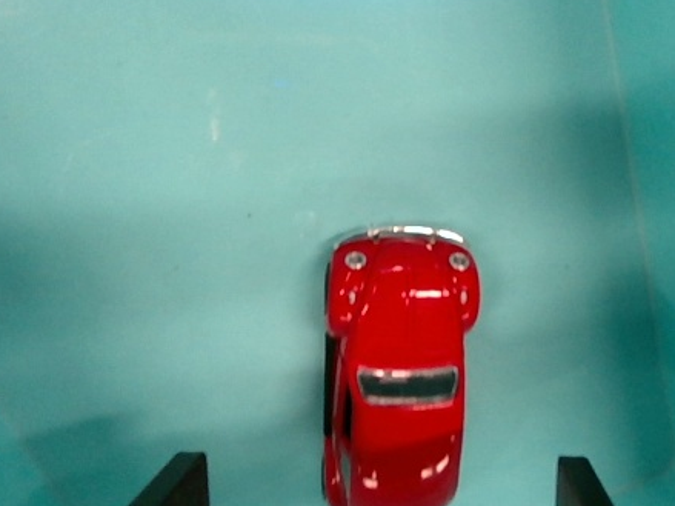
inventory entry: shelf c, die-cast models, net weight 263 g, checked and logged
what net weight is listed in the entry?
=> 263 g
What's the left-right separation from the fingertips to the red beetle toy at x=399, y=389 (meters)? Format: JSON Count right as positive.
=> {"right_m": 0.003}
How far should the hand move laterally to line up with the point at x=160, y=114 (meters)? Format: JSON Positive means right.
=> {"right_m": -0.065}
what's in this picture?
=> a shiny red toy car seen from above on a teal surface, with two dark gripper tips at the bottom edge.
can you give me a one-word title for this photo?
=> car
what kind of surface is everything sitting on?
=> it's a smooth teal surface with a few faint marks.
